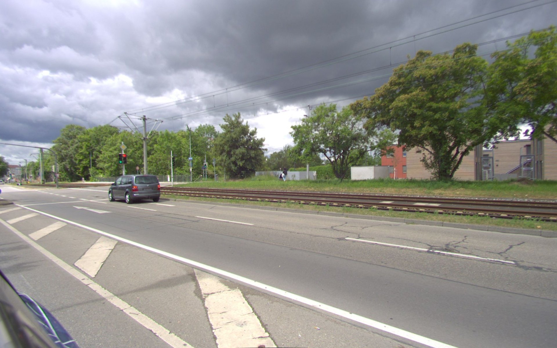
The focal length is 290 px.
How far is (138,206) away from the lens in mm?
15206

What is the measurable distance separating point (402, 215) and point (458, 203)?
5.39 m

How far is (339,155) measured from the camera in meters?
25.0

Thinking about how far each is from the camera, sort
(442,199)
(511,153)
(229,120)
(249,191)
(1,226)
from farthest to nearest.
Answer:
(511,153), (229,120), (249,191), (442,199), (1,226)

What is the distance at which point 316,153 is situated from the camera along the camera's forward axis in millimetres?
26018

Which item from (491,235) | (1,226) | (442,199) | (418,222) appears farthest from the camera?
(442,199)

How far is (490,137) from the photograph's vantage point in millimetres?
16469

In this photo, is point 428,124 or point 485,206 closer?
point 485,206

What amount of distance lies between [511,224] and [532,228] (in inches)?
25.2

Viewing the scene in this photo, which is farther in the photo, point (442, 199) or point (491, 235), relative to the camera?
point (442, 199)

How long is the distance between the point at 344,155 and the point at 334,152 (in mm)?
1541

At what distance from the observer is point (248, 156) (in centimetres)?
4042

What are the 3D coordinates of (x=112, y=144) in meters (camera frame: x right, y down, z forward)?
(-42.62, -7.38, 76.45)

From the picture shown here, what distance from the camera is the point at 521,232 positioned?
678 centimetres

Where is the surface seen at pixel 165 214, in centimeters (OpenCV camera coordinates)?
(-431, 161, 1146)

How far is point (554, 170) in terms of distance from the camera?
1048 inches

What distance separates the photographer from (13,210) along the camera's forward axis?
14.9 metres

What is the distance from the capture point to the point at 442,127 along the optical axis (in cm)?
1690

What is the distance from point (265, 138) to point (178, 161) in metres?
20.8

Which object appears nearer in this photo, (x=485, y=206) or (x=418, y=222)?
(x=418, y=222)

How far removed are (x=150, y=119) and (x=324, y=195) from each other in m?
20.8

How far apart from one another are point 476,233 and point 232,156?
34616mm

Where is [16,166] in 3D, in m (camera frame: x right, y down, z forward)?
(-56.73, -1.39, 63.61)
